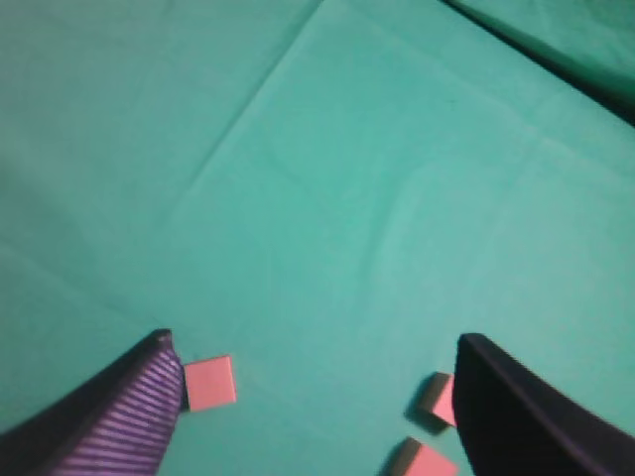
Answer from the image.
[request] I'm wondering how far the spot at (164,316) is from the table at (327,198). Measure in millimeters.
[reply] 152 mm
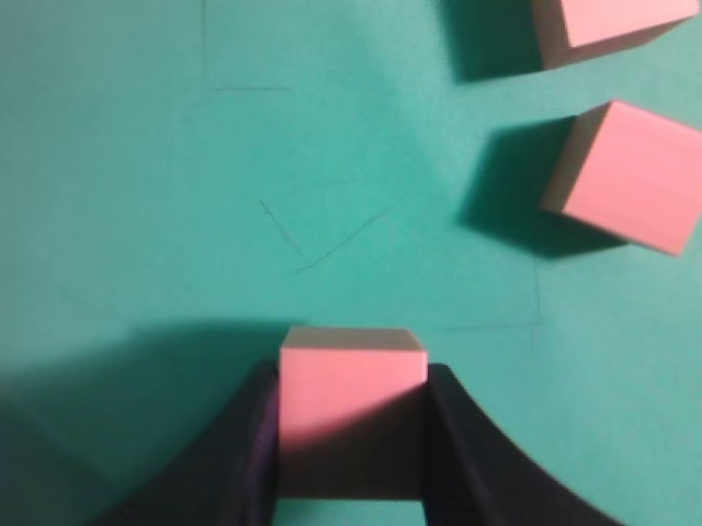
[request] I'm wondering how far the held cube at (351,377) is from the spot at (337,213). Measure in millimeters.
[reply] 73 mm
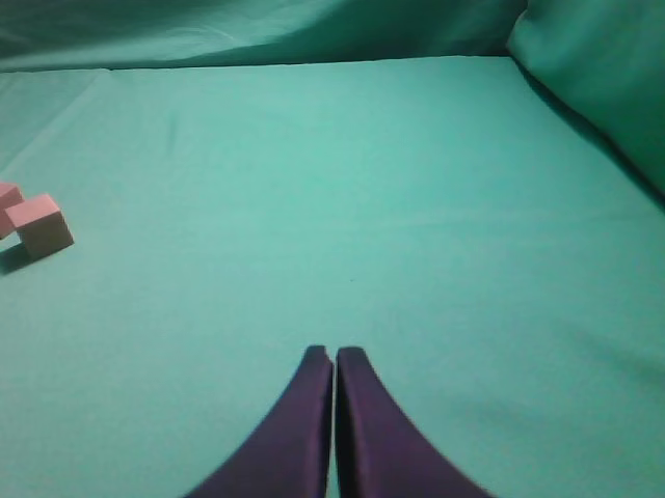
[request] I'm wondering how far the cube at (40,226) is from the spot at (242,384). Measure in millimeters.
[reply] 193 mm
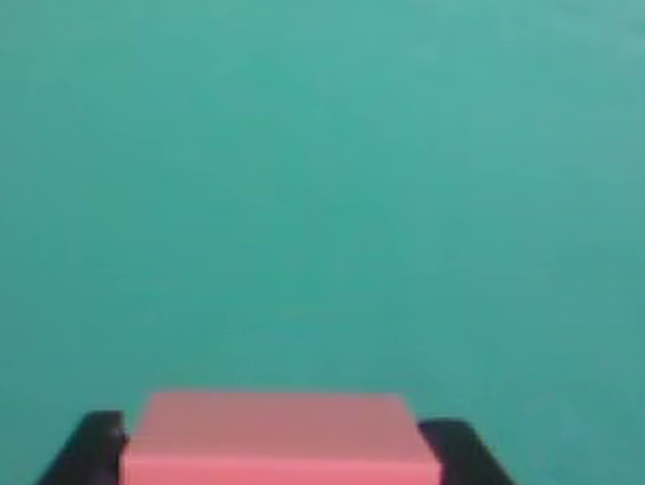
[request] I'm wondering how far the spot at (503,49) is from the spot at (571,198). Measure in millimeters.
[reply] 41 mm
